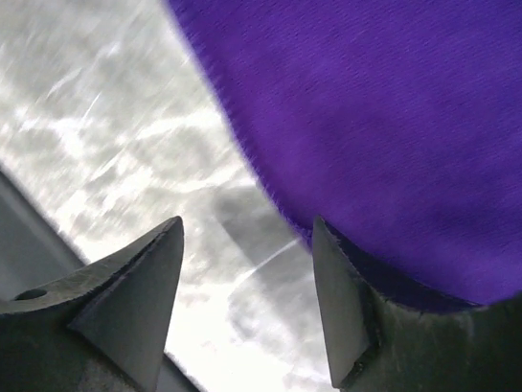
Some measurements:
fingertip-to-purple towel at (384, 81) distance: 2.9in
